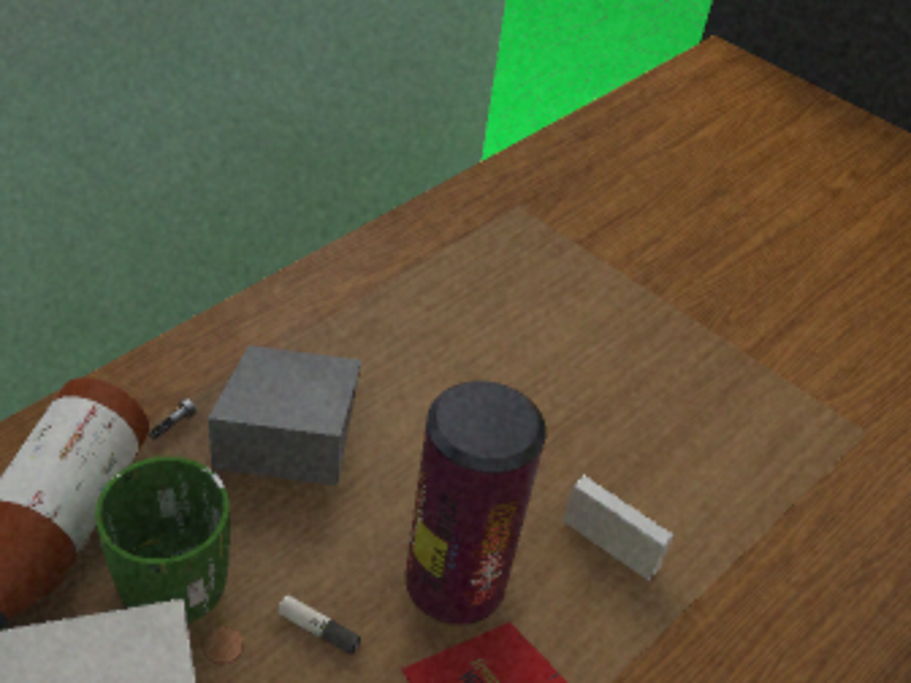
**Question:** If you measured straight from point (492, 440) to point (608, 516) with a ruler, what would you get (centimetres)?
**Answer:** about 13.8 cm

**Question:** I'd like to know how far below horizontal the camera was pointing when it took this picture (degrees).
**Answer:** about 45°

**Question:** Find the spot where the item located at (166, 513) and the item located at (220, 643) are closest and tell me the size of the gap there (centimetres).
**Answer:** about 1.0 cm

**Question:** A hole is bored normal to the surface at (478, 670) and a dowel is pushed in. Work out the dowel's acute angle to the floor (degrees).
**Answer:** about 69°

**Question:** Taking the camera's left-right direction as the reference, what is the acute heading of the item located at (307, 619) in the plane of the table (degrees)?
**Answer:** about 28°

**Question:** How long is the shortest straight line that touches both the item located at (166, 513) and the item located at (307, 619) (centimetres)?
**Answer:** about 3.1 cm

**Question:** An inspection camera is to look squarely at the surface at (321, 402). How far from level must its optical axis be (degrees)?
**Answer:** about 66°

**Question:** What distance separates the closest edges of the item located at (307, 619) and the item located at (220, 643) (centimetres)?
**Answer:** about 2.1 cm

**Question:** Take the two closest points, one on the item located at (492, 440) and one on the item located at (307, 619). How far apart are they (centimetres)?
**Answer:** about 3.5 cm

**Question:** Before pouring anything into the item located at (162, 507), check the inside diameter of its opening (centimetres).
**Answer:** about 5.9 cm

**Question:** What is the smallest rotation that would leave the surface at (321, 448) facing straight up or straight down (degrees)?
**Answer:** about 89°

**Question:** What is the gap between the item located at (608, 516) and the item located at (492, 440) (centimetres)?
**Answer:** about 4.9 cm

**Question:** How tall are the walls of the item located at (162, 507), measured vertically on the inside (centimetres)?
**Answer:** about 5.8 cm

